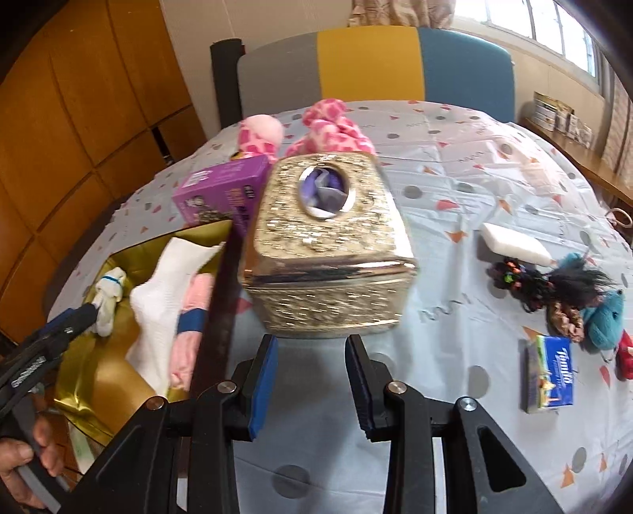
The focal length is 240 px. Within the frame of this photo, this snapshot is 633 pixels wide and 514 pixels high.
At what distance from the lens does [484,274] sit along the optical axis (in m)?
0.235

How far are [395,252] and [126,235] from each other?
0.594m

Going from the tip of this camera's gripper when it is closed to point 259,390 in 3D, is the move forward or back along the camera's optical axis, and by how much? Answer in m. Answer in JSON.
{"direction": "back", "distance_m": 0.047}

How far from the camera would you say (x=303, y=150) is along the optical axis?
0.256 meters

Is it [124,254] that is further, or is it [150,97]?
[150,97]

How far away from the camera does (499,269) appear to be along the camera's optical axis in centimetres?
22.0

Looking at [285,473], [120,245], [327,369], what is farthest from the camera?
[120,245]

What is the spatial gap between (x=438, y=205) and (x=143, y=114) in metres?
1.376

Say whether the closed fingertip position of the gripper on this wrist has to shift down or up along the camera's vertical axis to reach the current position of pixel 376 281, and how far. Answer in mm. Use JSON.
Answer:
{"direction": "up", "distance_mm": 33}

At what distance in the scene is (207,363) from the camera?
179 millimetres

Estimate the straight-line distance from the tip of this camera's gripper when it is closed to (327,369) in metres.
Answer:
0.089

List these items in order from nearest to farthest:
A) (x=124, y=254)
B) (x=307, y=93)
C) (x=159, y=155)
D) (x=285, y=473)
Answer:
(x=285, y=473) < (x=124, y=254) < (x=307, y=93) < (x=159, y=155)

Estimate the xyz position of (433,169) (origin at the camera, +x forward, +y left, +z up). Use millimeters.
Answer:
(382, -229, 199)

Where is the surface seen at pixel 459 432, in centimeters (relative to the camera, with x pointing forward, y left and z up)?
(5.4, -4.6, -4.9)

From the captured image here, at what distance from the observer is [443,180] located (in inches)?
13.85

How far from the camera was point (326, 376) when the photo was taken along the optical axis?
200 mm

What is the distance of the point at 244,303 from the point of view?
0.262 meters

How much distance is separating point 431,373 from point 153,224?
21.99 inches

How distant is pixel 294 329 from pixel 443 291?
0.526 ft

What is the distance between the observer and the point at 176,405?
0.070m

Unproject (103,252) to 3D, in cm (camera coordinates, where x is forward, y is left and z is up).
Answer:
(45.9, 54.1, 6.3)

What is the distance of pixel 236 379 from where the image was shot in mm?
88

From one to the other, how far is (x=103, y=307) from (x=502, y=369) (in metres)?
0.515

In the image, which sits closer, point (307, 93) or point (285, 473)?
point (285, 473)

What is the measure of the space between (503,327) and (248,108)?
114.5cm

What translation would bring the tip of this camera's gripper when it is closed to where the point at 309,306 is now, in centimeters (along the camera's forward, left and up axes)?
(4.5, 0.2, 1.5)
